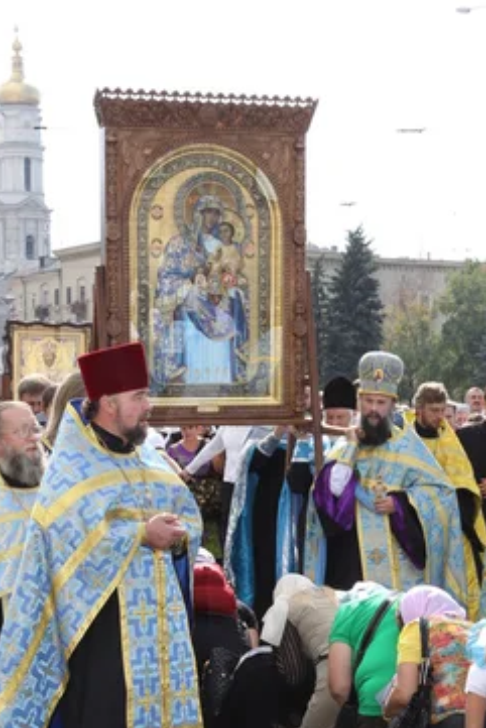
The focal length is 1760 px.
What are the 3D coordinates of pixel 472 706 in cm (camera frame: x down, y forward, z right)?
(129, 656, 86)

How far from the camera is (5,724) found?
6.33 metres

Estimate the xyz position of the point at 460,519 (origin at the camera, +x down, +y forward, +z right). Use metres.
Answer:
(0.94, 10.59, 1.32)

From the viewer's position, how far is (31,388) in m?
10.2

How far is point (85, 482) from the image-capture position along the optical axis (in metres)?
6.29

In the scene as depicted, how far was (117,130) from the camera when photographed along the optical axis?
367 inches

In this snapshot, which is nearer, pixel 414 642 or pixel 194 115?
pixel 414 642

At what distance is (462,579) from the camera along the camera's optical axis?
9.68 meters

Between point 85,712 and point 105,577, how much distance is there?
476mm

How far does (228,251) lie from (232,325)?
40cm

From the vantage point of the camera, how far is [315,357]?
936cm

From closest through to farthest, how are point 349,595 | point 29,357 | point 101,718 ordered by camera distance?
point 101,718 → point 349,595 → point 29,357

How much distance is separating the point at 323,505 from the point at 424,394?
5.20 feet

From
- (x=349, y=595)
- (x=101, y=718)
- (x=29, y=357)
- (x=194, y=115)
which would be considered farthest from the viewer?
(x=29, y=357)

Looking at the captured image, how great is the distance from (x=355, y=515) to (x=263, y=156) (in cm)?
200

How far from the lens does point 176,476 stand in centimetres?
650

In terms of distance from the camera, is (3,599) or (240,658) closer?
(3,599)

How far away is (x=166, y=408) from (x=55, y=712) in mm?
2978

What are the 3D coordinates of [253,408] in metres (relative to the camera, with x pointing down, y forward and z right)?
(0.24, 9.48, 0.05)

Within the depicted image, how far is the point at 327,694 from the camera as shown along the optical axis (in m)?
7.88

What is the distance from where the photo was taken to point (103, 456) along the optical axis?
635 centimetres

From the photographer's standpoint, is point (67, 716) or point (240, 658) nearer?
point (67, 716)

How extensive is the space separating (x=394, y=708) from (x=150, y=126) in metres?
3.65
